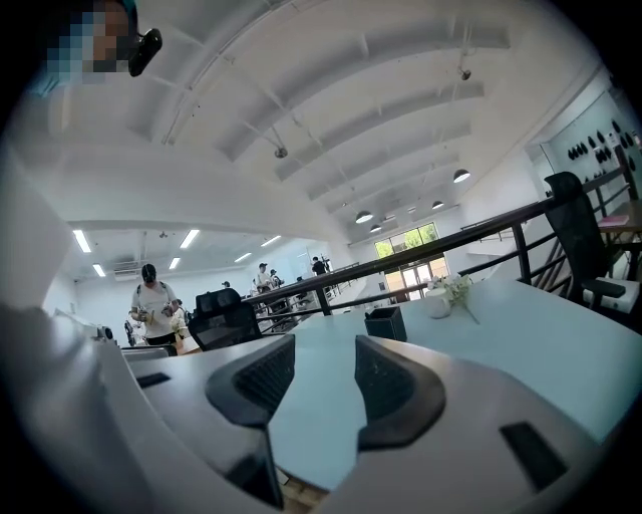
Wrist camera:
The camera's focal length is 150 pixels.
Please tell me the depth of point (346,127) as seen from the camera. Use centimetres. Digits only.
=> 291.3
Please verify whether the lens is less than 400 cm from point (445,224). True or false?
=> False
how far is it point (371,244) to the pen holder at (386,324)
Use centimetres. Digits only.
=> 705.6
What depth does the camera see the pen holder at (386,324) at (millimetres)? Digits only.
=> 381
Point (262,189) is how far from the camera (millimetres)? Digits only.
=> 3363
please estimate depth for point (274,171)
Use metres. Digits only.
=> 3.591
